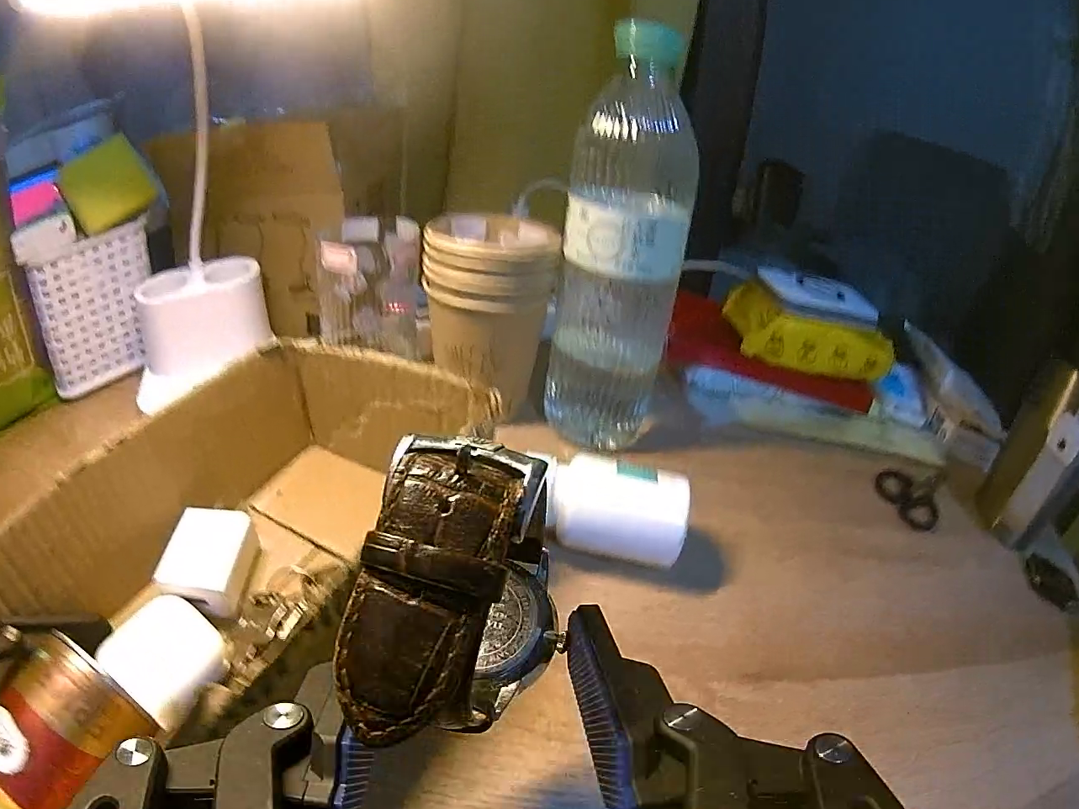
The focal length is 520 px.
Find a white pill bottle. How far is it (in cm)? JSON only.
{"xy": [616, 509], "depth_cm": 21.5}
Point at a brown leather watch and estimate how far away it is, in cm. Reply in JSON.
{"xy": [435, 580], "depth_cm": 7.2}
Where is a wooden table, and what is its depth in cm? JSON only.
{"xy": [825, 605], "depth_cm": 21.8}
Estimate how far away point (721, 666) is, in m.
0.20
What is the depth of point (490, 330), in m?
0.26
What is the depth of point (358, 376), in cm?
23.7
